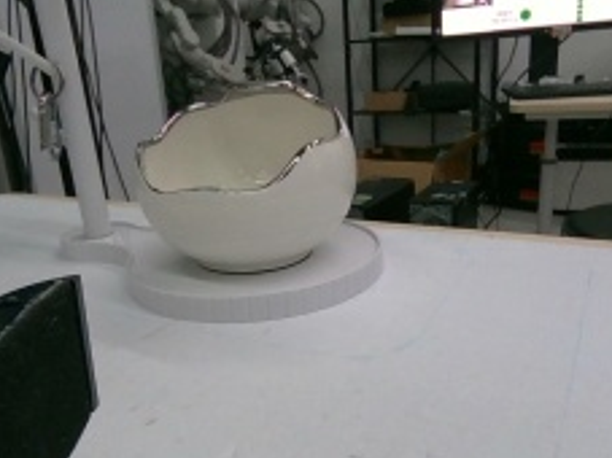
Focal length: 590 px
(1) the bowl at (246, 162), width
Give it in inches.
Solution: 4.9in
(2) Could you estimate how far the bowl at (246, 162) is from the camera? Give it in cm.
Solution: 40.2cm
